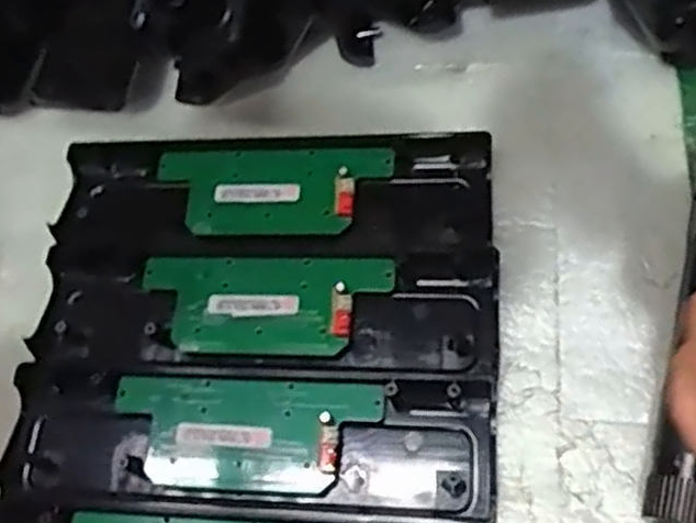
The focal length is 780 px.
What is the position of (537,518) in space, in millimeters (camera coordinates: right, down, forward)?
(88, 120, 363)

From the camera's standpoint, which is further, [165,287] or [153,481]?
[165,287]

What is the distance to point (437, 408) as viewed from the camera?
0.382m

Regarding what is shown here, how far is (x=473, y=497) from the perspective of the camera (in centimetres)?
36.7

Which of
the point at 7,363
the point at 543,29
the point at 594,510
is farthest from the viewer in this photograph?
the point at 543,29

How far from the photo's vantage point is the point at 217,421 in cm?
39.6

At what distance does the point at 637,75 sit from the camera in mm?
456

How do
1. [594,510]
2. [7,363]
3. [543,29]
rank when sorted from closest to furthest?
1. [594,510]
2. [7,363]
3. [543,29]

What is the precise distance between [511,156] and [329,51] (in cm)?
13.8

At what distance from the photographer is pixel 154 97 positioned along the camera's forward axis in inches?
18.72

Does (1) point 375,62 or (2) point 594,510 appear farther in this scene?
(1) point 375,62

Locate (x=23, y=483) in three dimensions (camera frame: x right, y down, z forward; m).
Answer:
(-0.162, 0.111, 0.393)

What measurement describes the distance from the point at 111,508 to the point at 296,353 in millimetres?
119

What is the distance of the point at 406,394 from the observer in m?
0.386

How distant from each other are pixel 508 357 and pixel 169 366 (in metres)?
0.177

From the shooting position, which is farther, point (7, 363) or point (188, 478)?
point (7, 363)

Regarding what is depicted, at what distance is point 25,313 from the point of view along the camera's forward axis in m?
0.438

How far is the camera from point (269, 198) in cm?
44.5

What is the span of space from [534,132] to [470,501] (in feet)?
0.674

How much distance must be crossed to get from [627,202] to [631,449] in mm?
130

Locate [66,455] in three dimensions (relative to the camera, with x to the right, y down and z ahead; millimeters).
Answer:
(-145, 100, 404)

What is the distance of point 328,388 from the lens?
393 mm

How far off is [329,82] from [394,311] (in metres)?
0.159
